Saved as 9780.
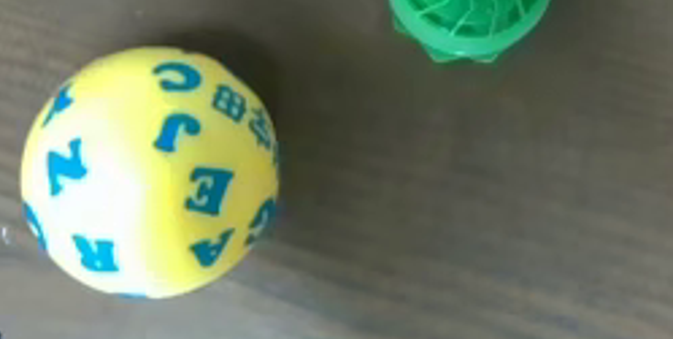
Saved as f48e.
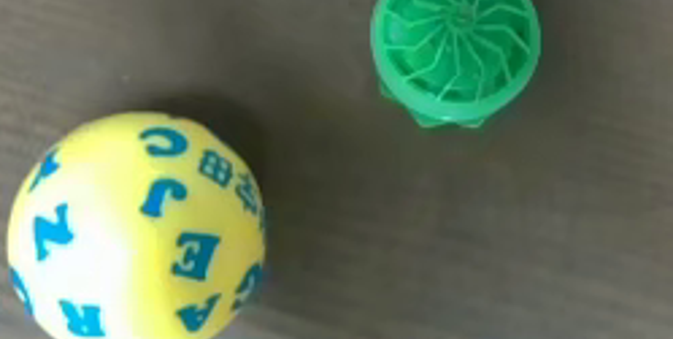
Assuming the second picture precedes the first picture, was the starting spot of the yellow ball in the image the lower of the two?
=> yes
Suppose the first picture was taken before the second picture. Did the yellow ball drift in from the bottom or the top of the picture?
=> the top
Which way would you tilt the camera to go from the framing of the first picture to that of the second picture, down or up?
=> up
